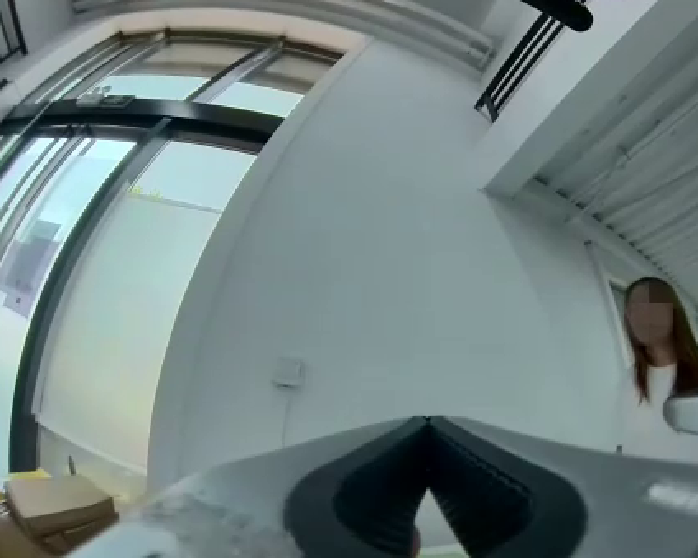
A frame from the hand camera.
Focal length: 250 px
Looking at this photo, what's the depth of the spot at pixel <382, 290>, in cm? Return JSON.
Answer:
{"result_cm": 90.4}
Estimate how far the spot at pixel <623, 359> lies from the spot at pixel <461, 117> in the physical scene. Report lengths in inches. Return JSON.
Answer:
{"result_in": 88.1}
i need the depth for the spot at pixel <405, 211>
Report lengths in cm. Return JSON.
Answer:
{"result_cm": 109.7}
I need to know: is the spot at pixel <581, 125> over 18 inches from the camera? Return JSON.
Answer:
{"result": true}
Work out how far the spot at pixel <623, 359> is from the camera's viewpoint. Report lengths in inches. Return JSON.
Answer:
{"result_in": 37.1}
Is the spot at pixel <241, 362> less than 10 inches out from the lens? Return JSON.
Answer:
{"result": false}
